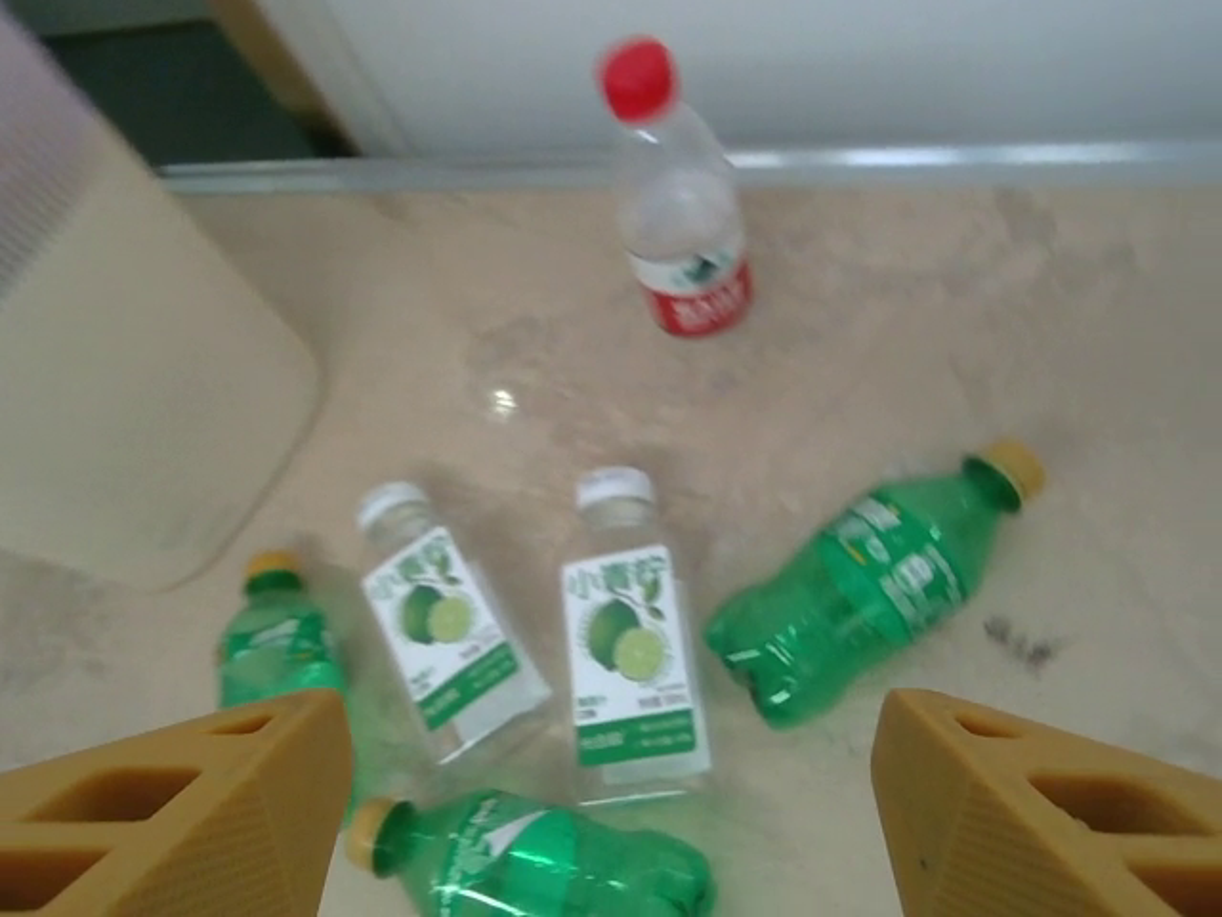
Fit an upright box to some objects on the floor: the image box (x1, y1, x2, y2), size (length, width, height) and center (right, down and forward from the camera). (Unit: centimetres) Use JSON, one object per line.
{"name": "green plastic bottle", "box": [705, 439, 1044, 728], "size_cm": [15.7, 5.2, 6.2], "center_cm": [12.1, 5.3, 32.6]}

